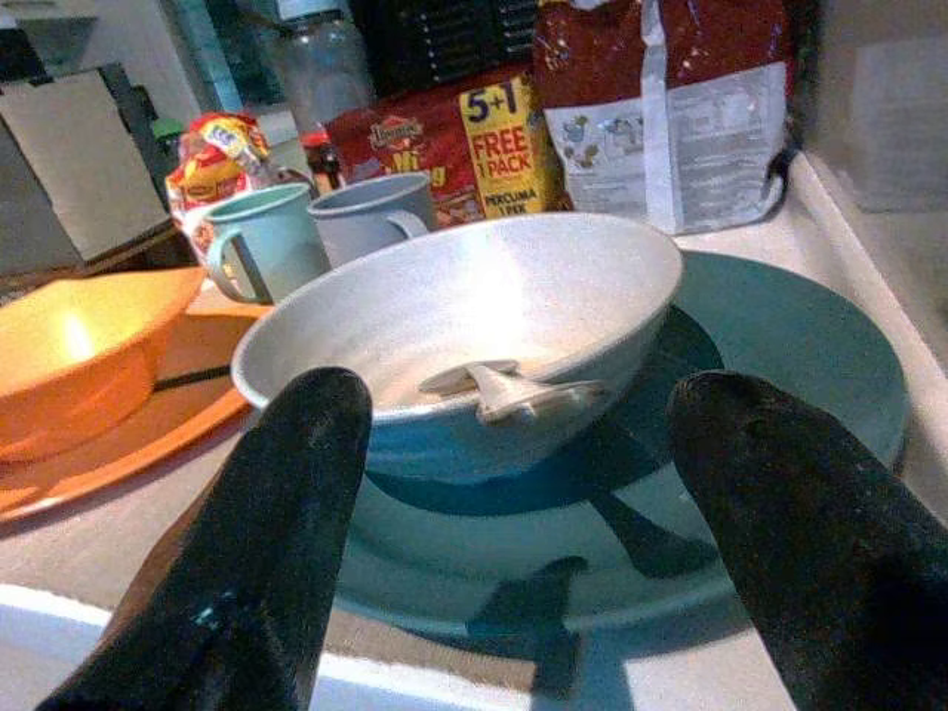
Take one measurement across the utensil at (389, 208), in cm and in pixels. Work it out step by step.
Actual size ~ 7.1 cm
Opposite edges: (320, 234), (430, 193)
Size in the image = sqrt((430 - 320)**2 + (234 - 193)**2) = 117 px
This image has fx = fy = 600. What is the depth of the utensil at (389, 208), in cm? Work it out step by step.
Distance from the camera = focal length * actual size / size in the image = 600 * 7.1 / 117 = 36.4 cm
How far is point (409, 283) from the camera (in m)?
0.269
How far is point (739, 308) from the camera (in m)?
0.229
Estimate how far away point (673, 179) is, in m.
0.380
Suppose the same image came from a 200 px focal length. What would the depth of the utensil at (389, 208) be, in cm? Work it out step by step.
Distance from the camera = focal length * actual size / size in the image = 200 * 7.1 / 117 = 12.1 cm
